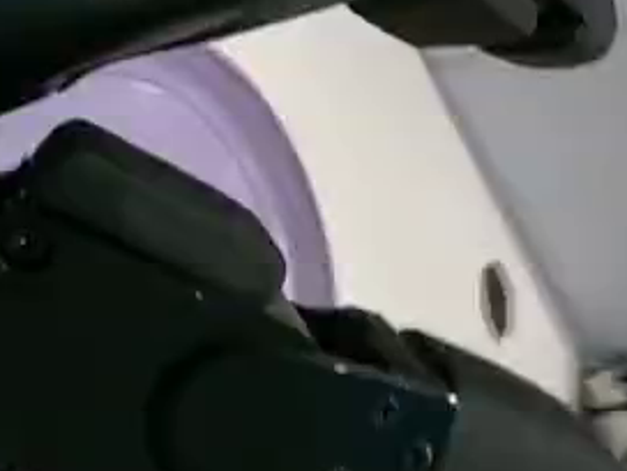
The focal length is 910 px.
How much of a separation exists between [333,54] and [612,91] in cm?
19.1

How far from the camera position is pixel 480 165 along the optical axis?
63.3 centimetres

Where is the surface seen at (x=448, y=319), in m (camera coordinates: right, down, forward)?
(0.083, 0.052, 0.555)

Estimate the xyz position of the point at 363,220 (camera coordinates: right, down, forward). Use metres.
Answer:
(0.027, -0.008, 0.484)

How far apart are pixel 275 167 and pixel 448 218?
220mm

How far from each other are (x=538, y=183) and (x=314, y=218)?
289 mm

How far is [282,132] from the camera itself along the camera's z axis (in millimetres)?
380

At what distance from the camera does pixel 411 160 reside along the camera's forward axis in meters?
0.545

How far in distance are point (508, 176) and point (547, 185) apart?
29mm

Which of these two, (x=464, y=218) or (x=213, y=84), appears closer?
(x=213, y=84)

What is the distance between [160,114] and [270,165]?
0.192ft

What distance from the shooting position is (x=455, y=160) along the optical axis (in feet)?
1.994

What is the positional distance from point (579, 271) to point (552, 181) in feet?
0.339

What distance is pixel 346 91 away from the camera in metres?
0.493

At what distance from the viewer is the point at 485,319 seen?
1.994 ft

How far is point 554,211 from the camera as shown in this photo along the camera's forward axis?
2.136ft

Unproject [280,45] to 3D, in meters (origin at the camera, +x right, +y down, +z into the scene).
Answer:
(-0.015, -0.092, 0.442)

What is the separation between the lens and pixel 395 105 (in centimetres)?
54.3

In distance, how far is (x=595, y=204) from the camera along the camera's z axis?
63.7cm
